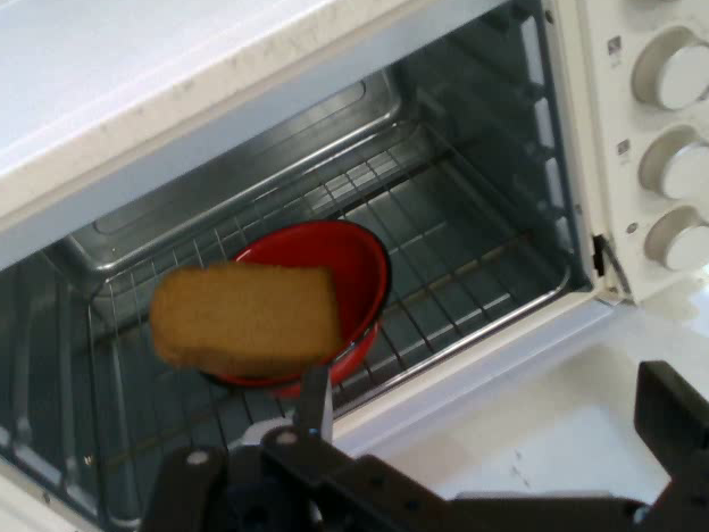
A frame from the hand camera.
Depth of the point at (323,310) from the viewer? Round it.

0.50 meters

Estimate the camera's range to the point at (485,315). Round it.

0.52 meters

Depth estimate for the point at (449,107), please. Round it.

0.57 meters

Let me know whether the point at (643,456) is farther from the camera than 1.1 meters. Answer yes or no.

no

Please compute the straight-line distance between the point at (197,263) and the point at (643,456). Round it.

0.43 meters

